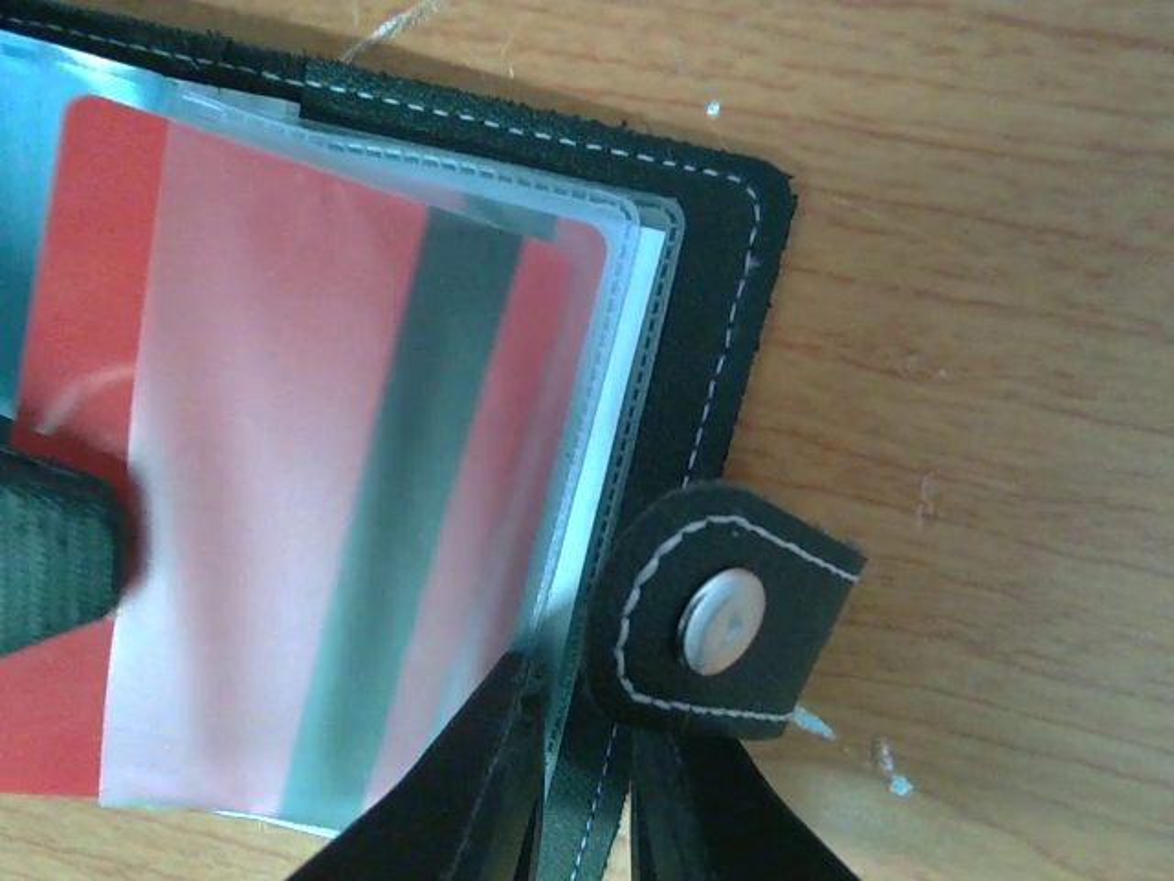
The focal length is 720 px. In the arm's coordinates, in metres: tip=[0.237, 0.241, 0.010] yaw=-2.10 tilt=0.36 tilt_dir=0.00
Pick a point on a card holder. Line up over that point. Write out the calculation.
Card holder: pixel (723, 206)
Where the gripper would land: (597, 681)
Offset right in the image ≈ 0.014 m
Offset up in the image ≈ 0.061 m
Image right, in the arm's axes = (cos(yaw), sin(yaw)) = (cos(-2.10), sin(-2.10)) = (-0.505, -0.863)
Image up, in the arm's axes = (-sin(yaw), cos(yaw)) = (0.863, -0.505)
Move = offset right × image right + offset up × image up = 0.014 × (-0.505, -0.863) + 0.061 × (0.863, -0.505) = (0.046, -0.043) m
New position = tip + move = (0.237, 0.241) + (0.046, -0.043) = (0.283, 0.198) m
Length of the move = √(0.046² + (-0.043)²) = 0.063 m
Already lined up (within 0.02 m)? 0.063 ≥ 0.02, so no
